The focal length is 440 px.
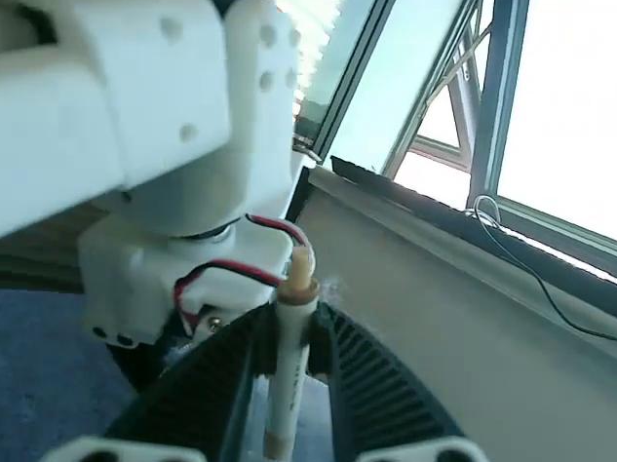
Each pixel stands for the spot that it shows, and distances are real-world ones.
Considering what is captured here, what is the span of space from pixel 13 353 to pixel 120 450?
43.3 centimetres

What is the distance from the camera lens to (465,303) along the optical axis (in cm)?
45.7

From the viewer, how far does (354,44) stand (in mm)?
588

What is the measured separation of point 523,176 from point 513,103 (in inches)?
4.94

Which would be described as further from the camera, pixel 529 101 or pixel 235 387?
pixel 529 101

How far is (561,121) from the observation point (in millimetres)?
684

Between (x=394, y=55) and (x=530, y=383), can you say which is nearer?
(x=530, y=383)

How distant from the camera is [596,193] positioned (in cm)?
66.7

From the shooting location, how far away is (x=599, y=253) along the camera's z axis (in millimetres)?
665

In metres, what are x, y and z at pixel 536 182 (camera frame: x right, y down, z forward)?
(0.386, -0.082, 0.737)

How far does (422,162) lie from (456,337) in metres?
0.61

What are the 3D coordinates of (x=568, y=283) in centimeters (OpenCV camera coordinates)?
(21.9, 4.4, 36.5)

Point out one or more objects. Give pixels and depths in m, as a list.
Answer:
- white pen (289, 367): 0.130 m

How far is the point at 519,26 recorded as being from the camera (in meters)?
0.68

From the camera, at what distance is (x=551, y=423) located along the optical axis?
388 mm

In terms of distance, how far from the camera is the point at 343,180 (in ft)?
1.83

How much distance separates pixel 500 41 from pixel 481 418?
56.1 centimetres

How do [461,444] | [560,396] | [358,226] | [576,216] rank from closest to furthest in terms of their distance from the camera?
[461,444]
[560,396]
[358,226]
[576,216]
